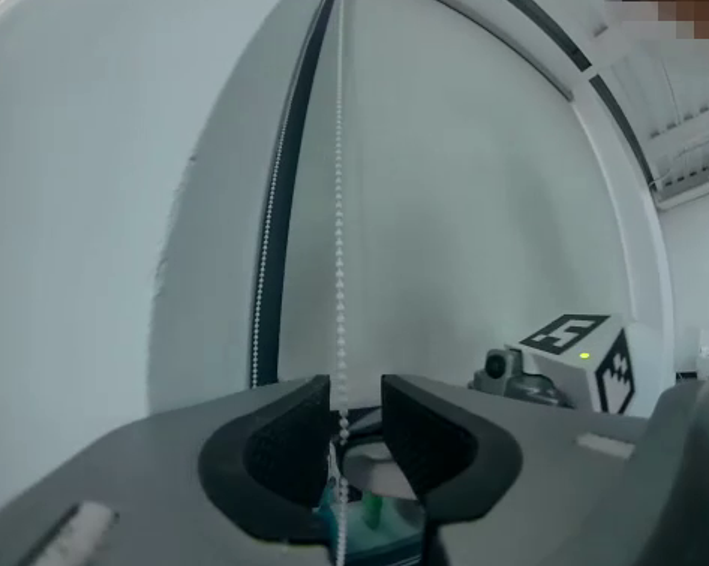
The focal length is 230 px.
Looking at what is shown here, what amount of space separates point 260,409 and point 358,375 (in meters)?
0.187

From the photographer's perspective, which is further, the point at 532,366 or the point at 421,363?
the point at 421,363

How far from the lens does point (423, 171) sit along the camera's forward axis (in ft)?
0.985

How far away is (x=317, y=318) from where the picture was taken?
0.230 m

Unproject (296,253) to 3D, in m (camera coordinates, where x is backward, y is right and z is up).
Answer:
(-0.231, -0.062, 0.031)

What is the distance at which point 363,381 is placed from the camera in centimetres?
23.9

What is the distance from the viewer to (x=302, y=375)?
217mm

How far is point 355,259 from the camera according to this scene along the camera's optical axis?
0.253 metres

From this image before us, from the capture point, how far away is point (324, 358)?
227 mm

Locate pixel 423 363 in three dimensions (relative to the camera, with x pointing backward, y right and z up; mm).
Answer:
(-261, 83, -98)

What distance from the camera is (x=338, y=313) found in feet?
0.775

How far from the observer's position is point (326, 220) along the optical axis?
24.5 cm

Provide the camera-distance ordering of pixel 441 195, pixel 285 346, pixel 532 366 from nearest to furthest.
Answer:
pixel 532 366
pixel 285 346
pixel 441 195

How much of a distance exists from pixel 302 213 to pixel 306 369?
166 mm

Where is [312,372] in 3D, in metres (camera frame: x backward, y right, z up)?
(-0.221, -0.042, -0.091)

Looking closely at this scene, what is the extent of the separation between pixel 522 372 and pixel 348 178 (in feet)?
0.864

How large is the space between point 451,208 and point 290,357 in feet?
0.942

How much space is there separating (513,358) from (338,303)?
0.166 metres

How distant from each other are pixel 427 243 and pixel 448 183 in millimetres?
111

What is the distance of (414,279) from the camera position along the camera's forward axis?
0.894 ft

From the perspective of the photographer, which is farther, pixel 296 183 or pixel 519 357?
pixel 296 183

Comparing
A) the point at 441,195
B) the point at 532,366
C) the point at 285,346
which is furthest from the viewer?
the point at 441,195

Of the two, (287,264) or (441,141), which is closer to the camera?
(287,264)
